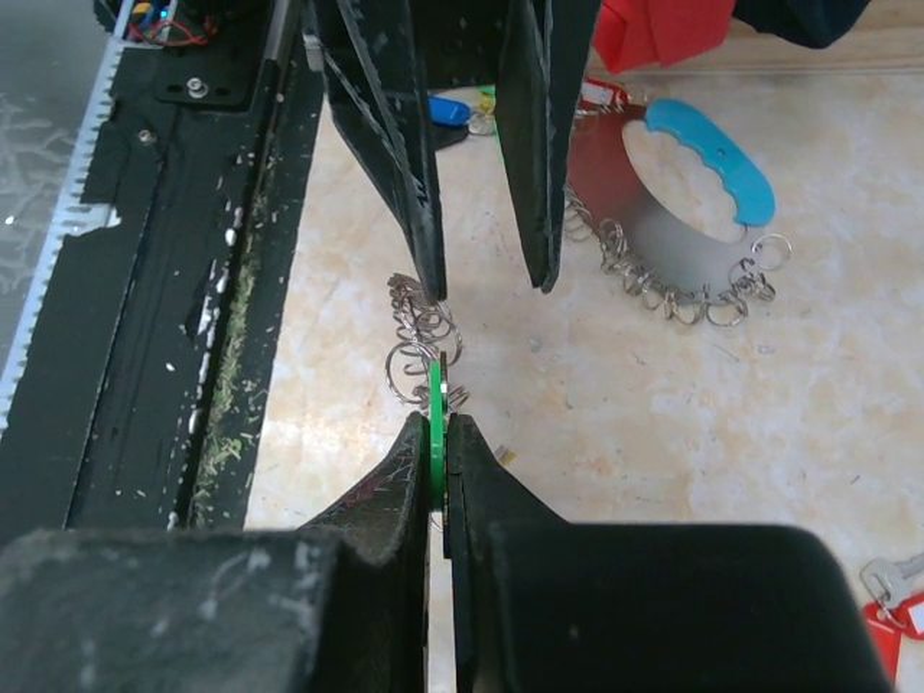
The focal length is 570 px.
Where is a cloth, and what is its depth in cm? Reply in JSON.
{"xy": [640, 32], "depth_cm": 34.4}
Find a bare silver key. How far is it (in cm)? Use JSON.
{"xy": [887, 578], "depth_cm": 31.8}
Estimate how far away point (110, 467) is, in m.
0.339
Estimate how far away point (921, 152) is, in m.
0.393
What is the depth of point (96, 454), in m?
0.340
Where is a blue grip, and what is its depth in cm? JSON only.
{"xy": [672, 116], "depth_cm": 39.9}
